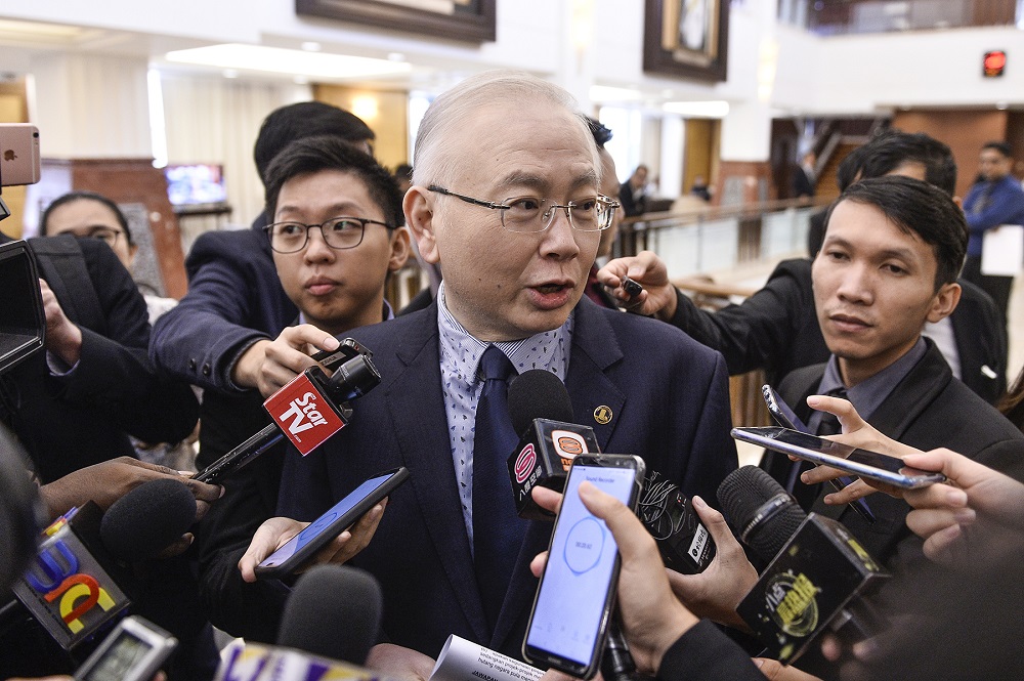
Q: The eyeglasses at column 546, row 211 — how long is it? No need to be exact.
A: Estimated 15 centimeters.
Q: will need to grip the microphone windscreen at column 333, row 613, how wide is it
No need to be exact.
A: My estimate is 6 centimeters.
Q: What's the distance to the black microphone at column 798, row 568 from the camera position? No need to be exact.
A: It's roughly 67 centimeters from the lens.
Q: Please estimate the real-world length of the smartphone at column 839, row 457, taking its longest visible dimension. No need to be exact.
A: Around 14 centimeters, longest side.
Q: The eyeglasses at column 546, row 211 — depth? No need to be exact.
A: Roughly 90 centimeters.
